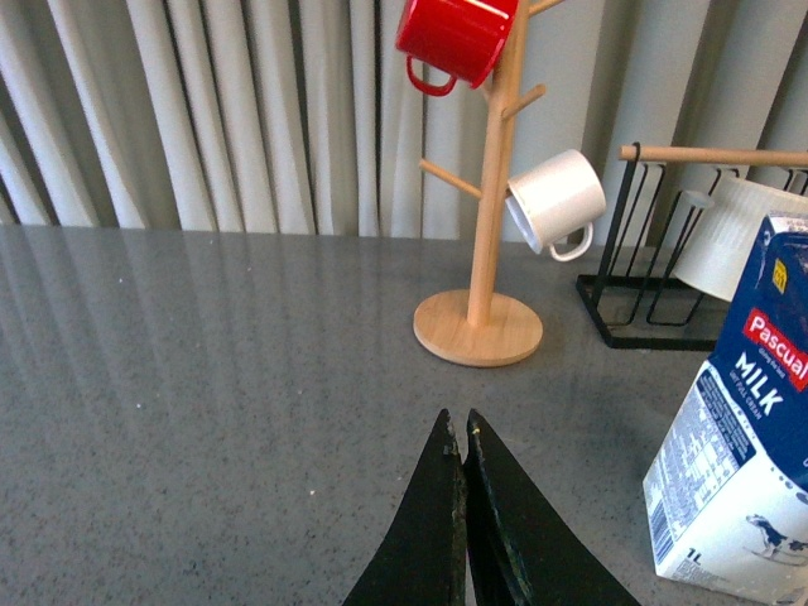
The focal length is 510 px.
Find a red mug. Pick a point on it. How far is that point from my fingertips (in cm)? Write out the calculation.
Where the fingertips would meet: pixel (448, 416), depth ≈ 10.2 cm
Red mug: pixel (455, 34), depth ≈ 34.3 cm
Ahead = object depth - fingertip depth = 34.3 - 10.2 = 24.1 cm
Right of the fingertips ≈ 2.6 cm
Down from the fingertips ≈ -21.0 cm
Straight-line distance = sqrt(ahead^2 + right^2 + down^2) = sqrt(24.1^2 + 2.6^2 + (-21.0)^2) = 32.1 cm
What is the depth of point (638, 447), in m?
0.379
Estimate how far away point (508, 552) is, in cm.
6.5
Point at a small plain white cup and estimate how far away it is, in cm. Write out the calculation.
Location: (556, 202)
Edge pixels: (520, 230), (601, 187)
Size in pixels = sqrt((601 - 520)^2 + (230 - 187)^2) = 92 px
Physical size ≈ 8.0 cm
Distance from the camera = focal length * physical size / size in pixels = 510 * 8.0 / 92 = 44.3 cm
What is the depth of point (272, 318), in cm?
52.3
